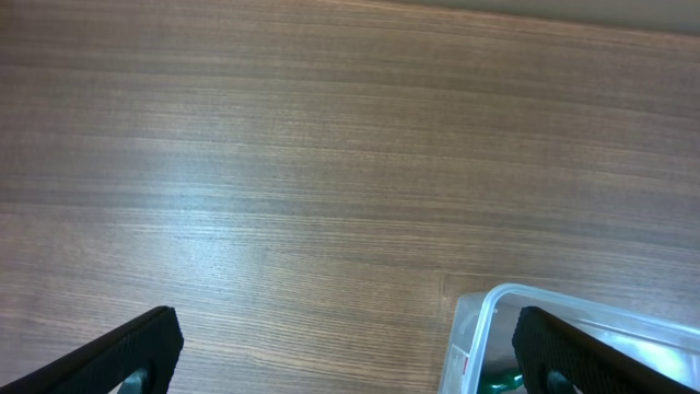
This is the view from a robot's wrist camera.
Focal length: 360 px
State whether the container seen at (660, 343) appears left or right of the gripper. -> Right
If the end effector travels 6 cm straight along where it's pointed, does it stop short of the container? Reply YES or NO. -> YES
